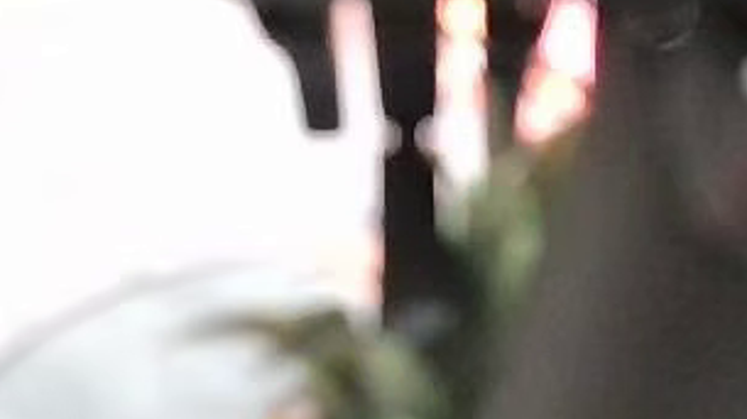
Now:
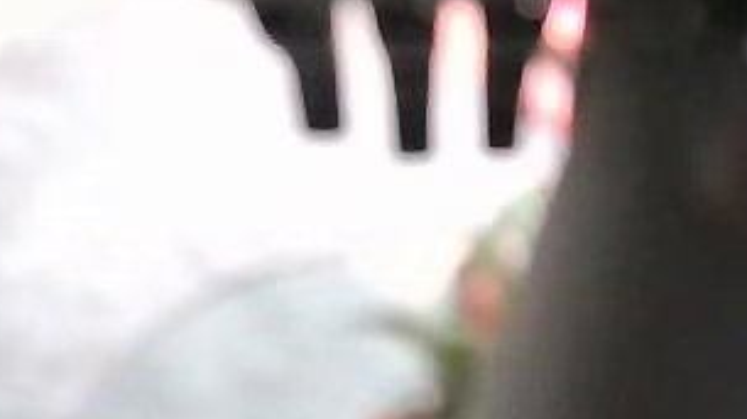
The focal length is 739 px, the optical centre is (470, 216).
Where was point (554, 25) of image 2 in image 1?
out of view
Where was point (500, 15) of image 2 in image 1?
on the gripper
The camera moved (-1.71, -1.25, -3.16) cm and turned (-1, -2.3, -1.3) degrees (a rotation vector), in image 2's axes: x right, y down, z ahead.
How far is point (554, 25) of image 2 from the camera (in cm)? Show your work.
In image 1: out of view, so can't triangulate
Estimated depth ≈ 12.7 cm
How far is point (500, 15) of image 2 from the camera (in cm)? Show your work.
In image 1: it moves with the camera, so can't triangulate
Estimated depth ≈ 12.2 cm
